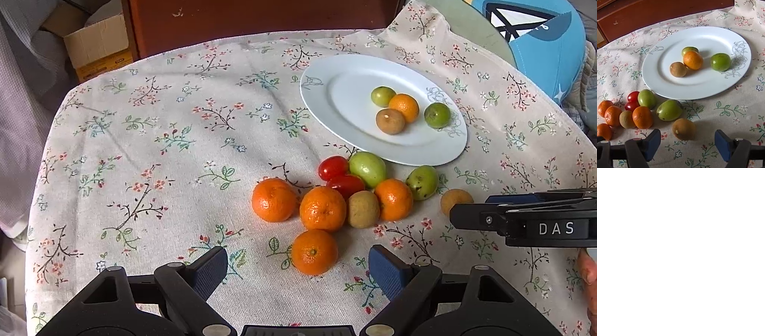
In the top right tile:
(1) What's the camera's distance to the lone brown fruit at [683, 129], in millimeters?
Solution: 167
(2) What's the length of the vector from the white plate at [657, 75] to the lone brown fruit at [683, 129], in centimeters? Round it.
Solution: 13
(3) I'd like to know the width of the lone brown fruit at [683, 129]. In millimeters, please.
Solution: 29
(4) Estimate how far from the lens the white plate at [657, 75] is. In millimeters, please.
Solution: 256
